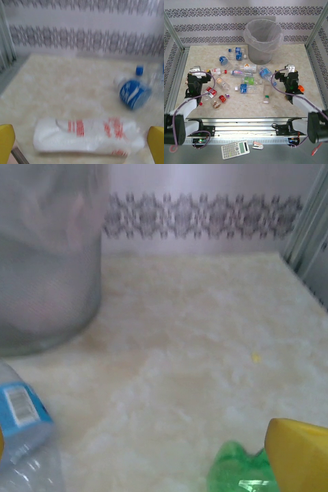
> Which way and how far, horizontally and vertically, to line the fingers up with the green bottle near x=242, y=471 in millimeters? Reply in plain English.
Move 73 millimetres to the right and 91 millimetres down.
> If we only count the gripper's forward direction, how far is the bin near x=10, y=266 from the fingertips in millimeters? Reply in plain English.
The bin near x=10, y=266: 168 millimetres.
> Give the horizontal offset in the image from the fingertips to the bin near x=10, y=266. Give it in millimeters. Reply in plain English.
About 108 millimetres to the left.
> What's the approach distance from the fingertips to the green bottle near x=242, y=471 in millimeters? Reply in plain English.
Estimated 51 millimetres.
> How much do I need to move up or down, in my own frame, to center the gripper on the bin near x=10, y=266 in millimeters? Reply in plain English.
21 millimetres up relative to the gripper axis.
